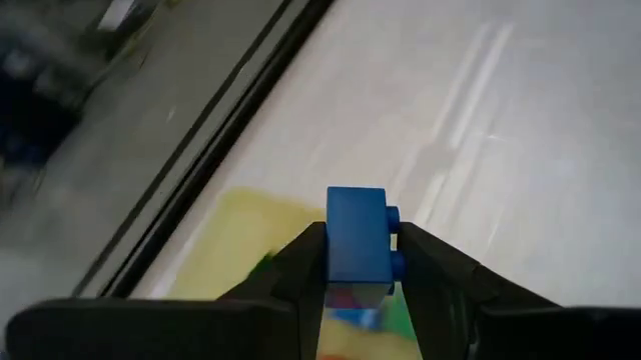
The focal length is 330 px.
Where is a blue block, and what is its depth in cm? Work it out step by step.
Location: (362, 219)
Endpoints: (362, 188), (362, 307)
Apparent size = 307 − 188 = 119 px
Physical size ≈ 3.8 cm
Distance from the camera = focal length × physical size ÷ apparent size = 330 × 3.8 ÷ 119 = 10.5 cm
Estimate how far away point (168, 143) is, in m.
1.810
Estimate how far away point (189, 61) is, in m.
2.160
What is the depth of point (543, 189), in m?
0.243
